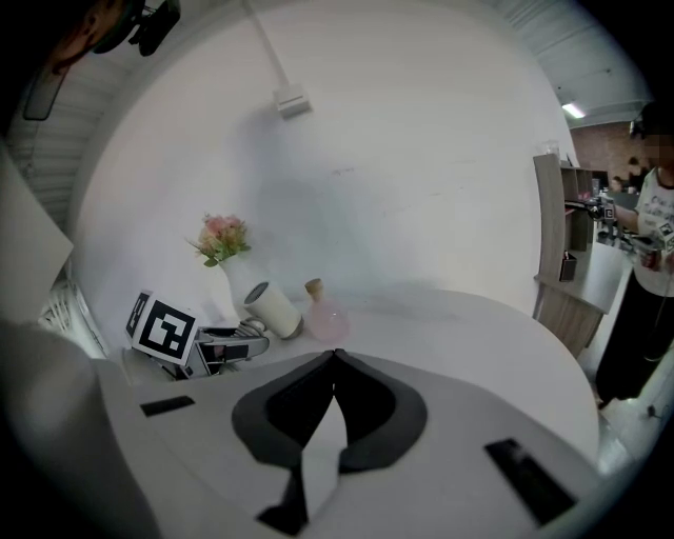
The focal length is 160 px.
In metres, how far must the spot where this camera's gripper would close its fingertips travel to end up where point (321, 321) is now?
0.167

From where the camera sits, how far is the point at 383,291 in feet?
1.627

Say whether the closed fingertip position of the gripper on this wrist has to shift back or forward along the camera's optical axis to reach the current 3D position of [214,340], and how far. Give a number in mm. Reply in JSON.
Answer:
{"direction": "forward", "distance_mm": 59}

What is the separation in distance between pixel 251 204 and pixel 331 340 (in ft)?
1.406

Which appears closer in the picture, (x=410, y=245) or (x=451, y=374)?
(x=451, y=374)

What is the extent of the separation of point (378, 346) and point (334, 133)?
52.6 centimetres

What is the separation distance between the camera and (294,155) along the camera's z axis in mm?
382

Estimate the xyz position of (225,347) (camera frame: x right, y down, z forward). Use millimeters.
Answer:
(-148, 104, 175)

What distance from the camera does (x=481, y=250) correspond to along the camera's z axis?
457 mm

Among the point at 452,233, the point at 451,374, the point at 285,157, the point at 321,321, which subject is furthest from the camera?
the point at 452,233

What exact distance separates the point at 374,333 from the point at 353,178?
391 millimetres

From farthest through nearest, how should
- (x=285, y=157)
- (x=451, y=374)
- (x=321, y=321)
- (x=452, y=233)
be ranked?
(x=452, y=233) > (x=285, y=157) > (x=321, y=321) > (x=451, y=374)

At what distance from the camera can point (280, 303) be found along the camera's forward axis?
0.278m

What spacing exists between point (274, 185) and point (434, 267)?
1.819 ft

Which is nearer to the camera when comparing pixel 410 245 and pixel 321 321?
pixel 321 321

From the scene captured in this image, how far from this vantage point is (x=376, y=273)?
1.574 ft

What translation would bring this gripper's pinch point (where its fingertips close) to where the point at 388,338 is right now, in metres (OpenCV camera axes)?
(0.090, 0.058, 0.133)

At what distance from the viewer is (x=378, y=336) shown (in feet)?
0.823

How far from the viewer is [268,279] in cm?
48.7

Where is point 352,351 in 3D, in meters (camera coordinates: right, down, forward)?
(0.025, 0.131, 0.239)

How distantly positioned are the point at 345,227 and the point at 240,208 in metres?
0.323

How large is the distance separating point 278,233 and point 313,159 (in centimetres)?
23.3

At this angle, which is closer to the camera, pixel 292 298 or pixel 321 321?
pixel 321 321

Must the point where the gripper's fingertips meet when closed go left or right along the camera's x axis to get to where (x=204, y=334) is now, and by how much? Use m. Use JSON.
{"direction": "left", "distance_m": 0.168}

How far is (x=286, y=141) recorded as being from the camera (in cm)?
36.9

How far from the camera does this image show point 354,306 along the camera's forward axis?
0.358 meters

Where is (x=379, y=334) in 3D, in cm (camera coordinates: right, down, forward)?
(7.3, 10.9, 25.5)
